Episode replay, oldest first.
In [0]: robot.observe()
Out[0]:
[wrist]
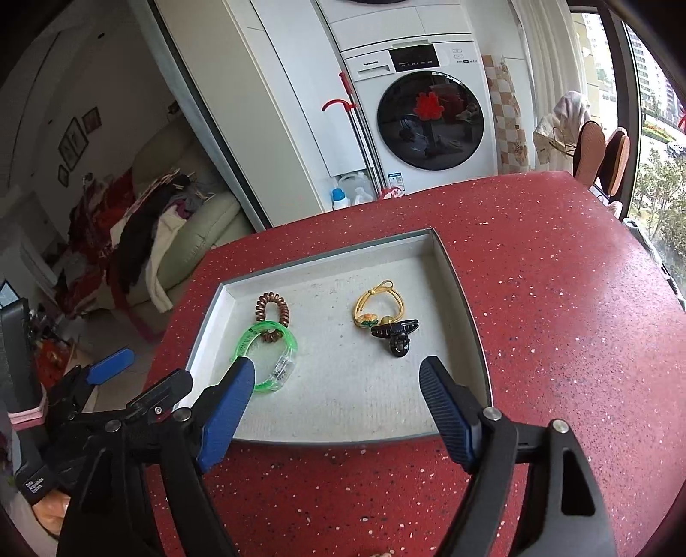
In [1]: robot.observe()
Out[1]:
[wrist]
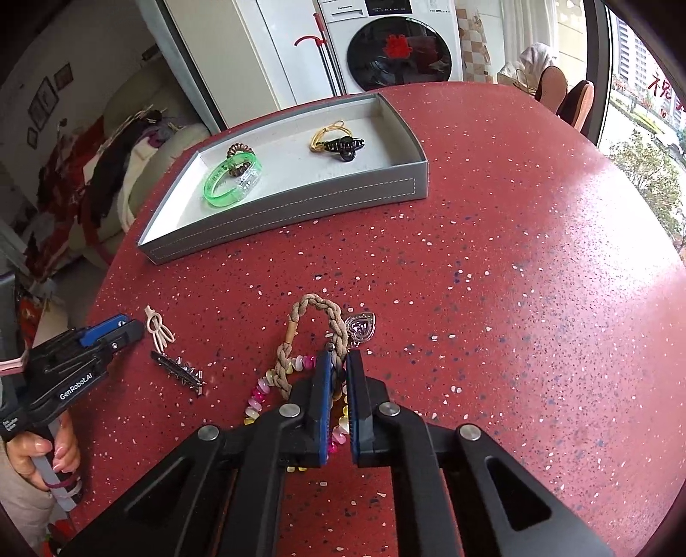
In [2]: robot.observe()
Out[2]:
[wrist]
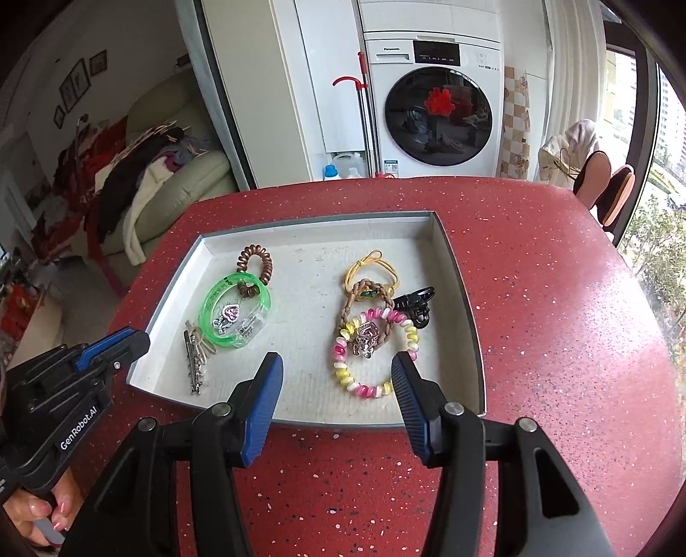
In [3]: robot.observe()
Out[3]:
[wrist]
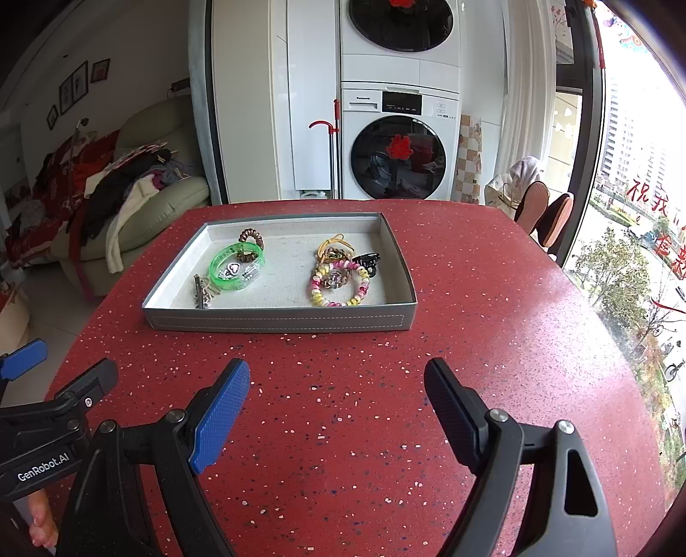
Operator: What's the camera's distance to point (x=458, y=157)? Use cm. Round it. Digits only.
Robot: 119
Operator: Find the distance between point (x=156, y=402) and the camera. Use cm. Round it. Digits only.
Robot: 19
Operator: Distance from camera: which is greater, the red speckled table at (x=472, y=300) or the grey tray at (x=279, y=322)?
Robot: red speckled table
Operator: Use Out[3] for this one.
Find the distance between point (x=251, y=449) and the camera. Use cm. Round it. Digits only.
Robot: 16
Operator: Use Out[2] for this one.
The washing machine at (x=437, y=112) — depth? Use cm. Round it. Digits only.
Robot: 88
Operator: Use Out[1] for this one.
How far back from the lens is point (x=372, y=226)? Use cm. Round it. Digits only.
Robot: 20
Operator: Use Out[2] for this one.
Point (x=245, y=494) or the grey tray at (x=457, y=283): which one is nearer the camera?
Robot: point (x=245, y=494)
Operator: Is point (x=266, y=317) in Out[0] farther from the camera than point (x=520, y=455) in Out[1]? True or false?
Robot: true
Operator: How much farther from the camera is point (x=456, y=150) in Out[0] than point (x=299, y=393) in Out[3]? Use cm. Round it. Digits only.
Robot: 80
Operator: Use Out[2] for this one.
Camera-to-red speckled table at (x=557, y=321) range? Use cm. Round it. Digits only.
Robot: 19
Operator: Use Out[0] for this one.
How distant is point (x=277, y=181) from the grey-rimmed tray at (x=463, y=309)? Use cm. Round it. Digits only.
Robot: 98
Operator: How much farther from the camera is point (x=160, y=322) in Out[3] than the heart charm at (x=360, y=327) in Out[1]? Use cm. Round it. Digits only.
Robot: 9
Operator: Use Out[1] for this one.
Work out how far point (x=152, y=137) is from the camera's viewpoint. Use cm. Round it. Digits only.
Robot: 81
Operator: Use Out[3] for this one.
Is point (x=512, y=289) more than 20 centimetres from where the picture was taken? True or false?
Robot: true
